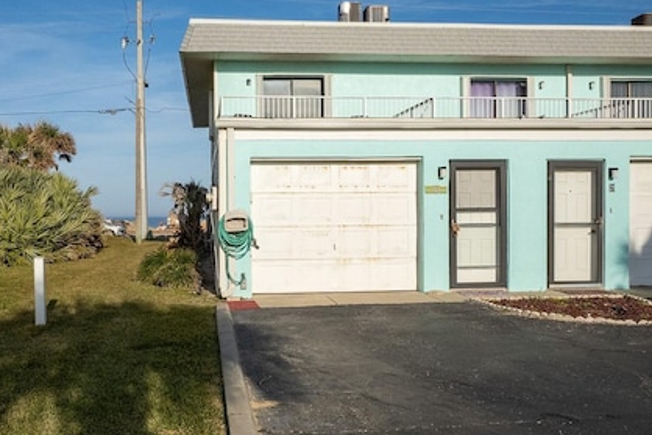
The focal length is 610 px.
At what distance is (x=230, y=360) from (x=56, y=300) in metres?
5.65

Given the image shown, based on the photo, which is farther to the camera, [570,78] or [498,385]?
[570,78]

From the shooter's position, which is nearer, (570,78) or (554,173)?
(554,173)

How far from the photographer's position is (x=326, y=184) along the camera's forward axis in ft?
37.2

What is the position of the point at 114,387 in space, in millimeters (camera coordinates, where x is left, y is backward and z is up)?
(1827, -5162, -1471)

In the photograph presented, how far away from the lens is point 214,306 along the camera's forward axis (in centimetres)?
995

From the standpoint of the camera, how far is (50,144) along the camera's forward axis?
103ft

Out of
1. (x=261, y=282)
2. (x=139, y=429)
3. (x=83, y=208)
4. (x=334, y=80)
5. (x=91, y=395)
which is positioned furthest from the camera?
(x=83, y=208)

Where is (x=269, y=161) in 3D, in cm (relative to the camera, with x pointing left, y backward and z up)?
(104, -1112, 102)

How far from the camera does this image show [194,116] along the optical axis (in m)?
20.5

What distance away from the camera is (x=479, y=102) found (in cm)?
1532

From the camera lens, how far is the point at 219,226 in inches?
420

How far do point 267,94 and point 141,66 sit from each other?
51.5ft

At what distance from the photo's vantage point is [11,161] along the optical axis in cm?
2888

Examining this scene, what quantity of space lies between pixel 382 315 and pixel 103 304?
4.57 meters

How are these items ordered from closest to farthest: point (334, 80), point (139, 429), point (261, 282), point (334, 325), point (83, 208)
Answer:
point (139, 429), point (334, 325), point (261, 282), point (334, 80), point (83, 208)

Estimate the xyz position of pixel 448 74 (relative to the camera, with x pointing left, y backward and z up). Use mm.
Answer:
(-2946, -15264, 3485)

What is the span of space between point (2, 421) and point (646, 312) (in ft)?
27.5

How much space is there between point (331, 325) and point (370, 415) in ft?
12.1

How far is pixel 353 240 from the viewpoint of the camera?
450 inches

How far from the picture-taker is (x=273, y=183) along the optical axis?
36.6ft

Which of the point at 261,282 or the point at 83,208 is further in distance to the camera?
the point at 83,208

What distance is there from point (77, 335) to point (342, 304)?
4.28 m
